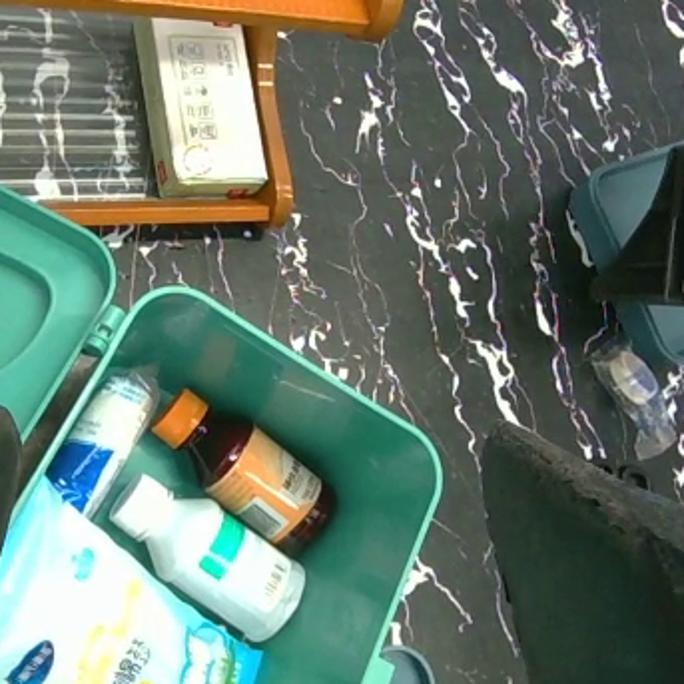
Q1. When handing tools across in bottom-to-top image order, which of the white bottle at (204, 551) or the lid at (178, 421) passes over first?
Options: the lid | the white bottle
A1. the white bottle

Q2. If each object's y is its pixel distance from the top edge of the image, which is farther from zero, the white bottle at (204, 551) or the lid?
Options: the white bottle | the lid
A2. the white bottle

